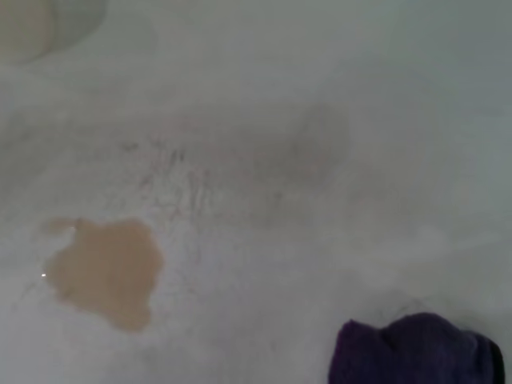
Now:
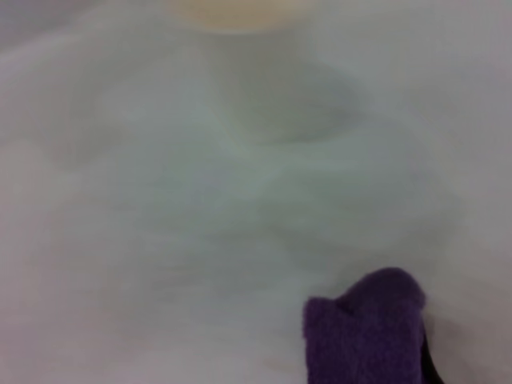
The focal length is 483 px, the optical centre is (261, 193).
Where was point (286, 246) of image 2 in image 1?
[37, 141]
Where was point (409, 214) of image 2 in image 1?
[131, 86]
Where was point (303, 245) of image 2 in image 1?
[51, 136]
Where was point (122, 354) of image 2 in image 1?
out of view
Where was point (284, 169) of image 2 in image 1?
[25, 82]
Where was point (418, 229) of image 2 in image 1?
[139, 96]
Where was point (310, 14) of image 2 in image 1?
out of view
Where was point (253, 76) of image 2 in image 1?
out of view
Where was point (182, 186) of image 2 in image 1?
out of view
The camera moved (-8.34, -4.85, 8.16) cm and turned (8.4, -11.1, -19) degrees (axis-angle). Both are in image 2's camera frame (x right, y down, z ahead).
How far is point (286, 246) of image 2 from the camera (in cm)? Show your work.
In image 1: (37, 141)
Lens distortion: small
Corrected for the turn = (37, 141) rotated by (-8.4, 11.1, 19) degrees = (158, 162)
Disparity in x = 158 - 286 = -128 px
Pixels from centre = 158 - 261 = -103 px
Depth = (focal length * move right - pixels from centre * move ahead) / disparity = (483 * (-8.34) - (-103) * 8.16) / (-128) = (-4028.22 - (-840.48)) / (-128) = -3187.74 / (-128) = 24.9 cm
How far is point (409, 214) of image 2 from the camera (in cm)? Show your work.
In image 1: (131, 86)
Lens distortion: small
Corrected for the turn = (131, 86) rotated by (-8.4, 11.1, 19) degrees = (256, 140)
Disparity in x = 256 - 409 = -153 px
Pixels from centre = 256 - 261 = -5 px
Depth = (focal length * move right - pixels from centre * move ahead) / disparity = (483 * (-8.34) - (-5) * 8.16) / (-153) = (-4028.22 - (-40.8)) / (-153) = -3987.42 / (-153) = 26.1 cm
